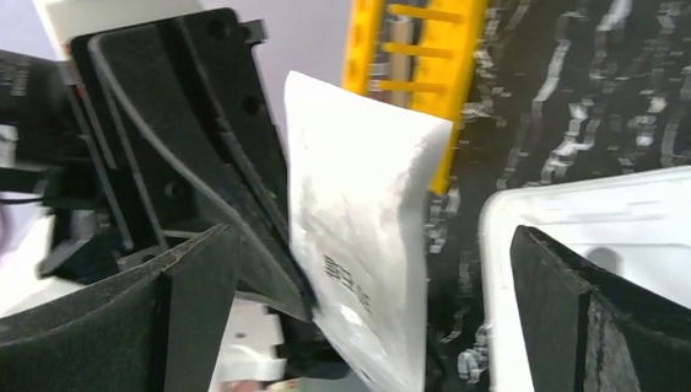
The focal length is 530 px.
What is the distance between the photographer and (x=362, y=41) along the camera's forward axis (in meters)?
0.465

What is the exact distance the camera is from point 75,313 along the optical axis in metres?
0.089

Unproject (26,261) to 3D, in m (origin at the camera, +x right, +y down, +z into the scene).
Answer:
(-0.200, 0.041, 0.358)

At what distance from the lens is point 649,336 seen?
65 millimetres

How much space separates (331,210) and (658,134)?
0.795 ft

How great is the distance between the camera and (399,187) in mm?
123

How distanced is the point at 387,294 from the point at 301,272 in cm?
4.2

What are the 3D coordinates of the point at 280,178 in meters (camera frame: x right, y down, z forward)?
(-0.022, -0.006, 0.188)

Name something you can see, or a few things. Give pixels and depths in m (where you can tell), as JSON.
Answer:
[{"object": "white packet", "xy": [365, 204], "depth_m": 0.134}, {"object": "white lid", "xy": [641, 241], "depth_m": 0.302}, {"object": "yellow rack", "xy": [426, 7]}]

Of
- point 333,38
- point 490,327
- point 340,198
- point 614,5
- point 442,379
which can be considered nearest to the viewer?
point 340,198

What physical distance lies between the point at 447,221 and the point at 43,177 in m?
0.344

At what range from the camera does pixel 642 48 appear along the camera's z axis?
0.300 meters

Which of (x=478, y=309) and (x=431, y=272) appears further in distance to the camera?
(x=431, y=272)

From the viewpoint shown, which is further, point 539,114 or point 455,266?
point 455,266

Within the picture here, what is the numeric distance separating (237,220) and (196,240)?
0.050 meters

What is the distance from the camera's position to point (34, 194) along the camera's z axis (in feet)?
0.959

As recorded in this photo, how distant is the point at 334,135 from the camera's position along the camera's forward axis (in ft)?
0.455

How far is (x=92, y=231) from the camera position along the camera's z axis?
316 mm
